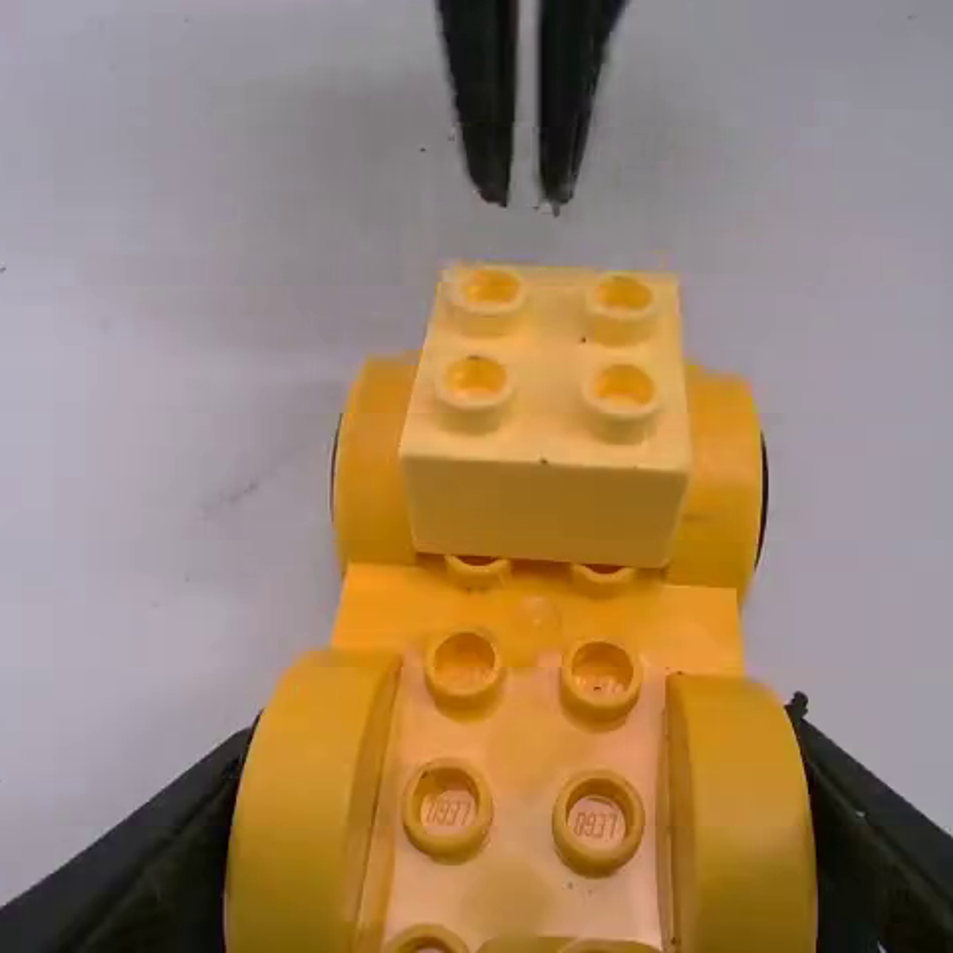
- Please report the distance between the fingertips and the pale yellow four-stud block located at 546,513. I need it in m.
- Distance is 0.032 m.
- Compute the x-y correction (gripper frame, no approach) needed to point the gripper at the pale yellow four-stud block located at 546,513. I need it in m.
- Shift 0.003 m to the right and 0.030 m up.
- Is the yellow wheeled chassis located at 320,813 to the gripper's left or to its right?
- I'm going with left.
